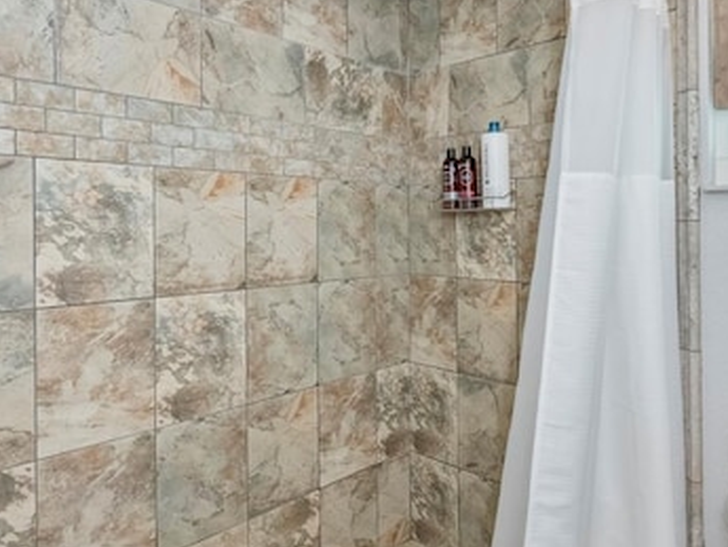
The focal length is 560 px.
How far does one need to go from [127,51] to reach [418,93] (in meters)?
0.87

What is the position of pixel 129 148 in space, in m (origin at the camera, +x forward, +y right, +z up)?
(1.25, -0.49, 0.27)

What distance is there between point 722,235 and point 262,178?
1.11m

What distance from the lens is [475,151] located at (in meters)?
1.62

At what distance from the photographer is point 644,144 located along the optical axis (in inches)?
43.0

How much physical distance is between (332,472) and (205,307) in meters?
0.62

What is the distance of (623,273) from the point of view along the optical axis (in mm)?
1123

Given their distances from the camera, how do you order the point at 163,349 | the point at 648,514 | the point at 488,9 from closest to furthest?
the point at 648,514
the point at 163,349
the point at 488,9

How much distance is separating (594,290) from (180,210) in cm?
93

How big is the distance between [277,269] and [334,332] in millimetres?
264

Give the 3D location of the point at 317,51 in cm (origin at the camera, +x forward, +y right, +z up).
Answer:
(155, -12, 62)

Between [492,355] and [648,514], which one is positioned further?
[492,355]

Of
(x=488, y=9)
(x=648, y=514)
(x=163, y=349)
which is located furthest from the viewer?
(x=488, y=9)

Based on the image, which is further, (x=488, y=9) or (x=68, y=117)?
(x=488, y=9)

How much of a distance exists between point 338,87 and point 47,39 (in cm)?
71

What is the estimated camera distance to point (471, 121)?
1.63 metres

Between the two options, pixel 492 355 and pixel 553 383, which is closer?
pixel 553 383

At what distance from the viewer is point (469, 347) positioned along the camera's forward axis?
166 centimetres

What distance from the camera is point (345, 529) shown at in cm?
169

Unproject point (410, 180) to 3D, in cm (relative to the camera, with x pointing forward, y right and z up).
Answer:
(179, 16, 30)

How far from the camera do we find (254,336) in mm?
1468

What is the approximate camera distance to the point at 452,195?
156cm

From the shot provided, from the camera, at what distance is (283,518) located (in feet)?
5.07
